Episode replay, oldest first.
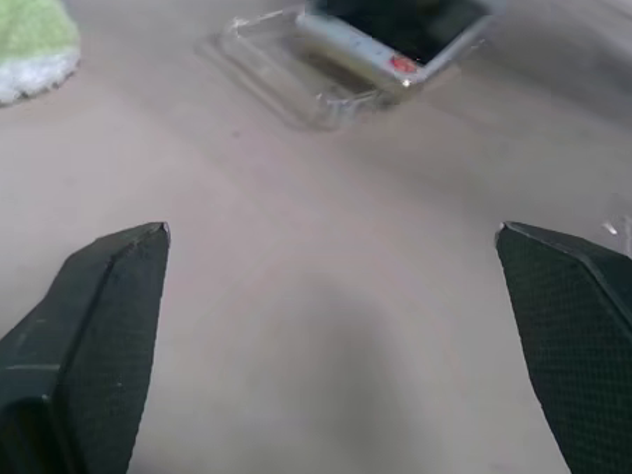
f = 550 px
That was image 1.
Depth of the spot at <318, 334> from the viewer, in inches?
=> 5.3 in
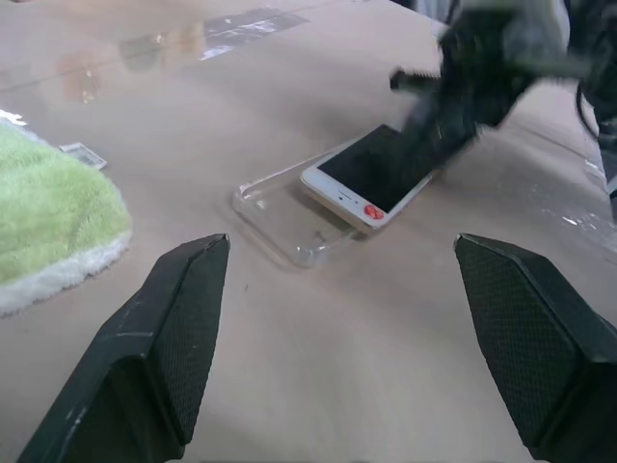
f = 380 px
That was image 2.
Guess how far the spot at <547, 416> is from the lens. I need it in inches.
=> 2.5 in
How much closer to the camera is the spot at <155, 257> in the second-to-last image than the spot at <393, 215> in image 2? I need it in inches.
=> 4.4 in
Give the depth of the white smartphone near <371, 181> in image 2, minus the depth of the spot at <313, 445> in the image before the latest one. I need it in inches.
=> 4.2 in
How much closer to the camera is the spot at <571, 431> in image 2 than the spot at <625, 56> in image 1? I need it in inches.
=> 9.4 in
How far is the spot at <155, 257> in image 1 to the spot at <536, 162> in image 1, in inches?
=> 6.5 in
